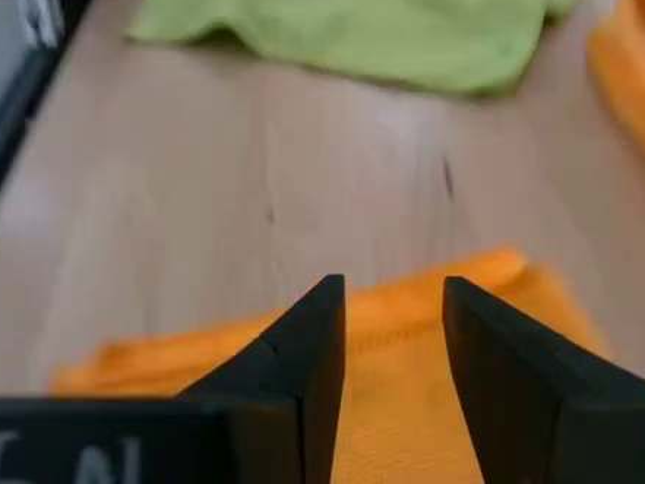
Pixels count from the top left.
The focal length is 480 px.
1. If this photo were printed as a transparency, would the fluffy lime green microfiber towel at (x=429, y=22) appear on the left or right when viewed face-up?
right
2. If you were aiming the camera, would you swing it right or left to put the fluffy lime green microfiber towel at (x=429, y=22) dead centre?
right
